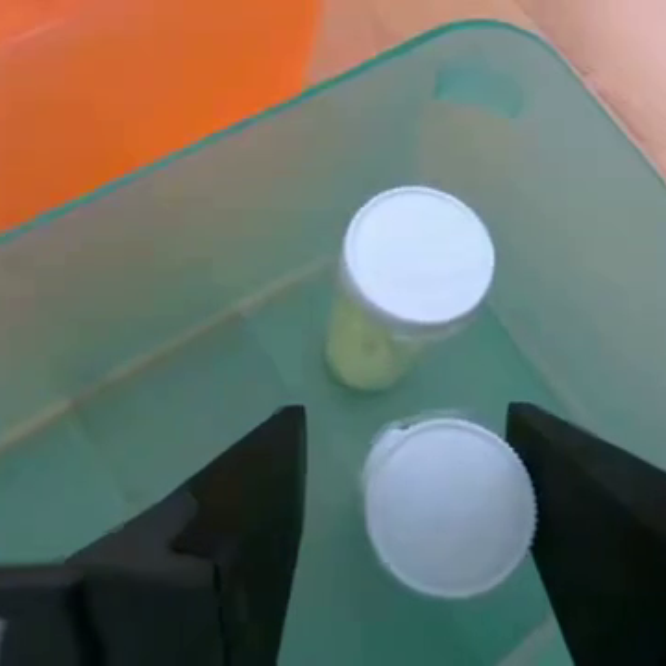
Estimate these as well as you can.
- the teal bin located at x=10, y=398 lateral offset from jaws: Left by 94 millimetres
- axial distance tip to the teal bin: 32 millimetres
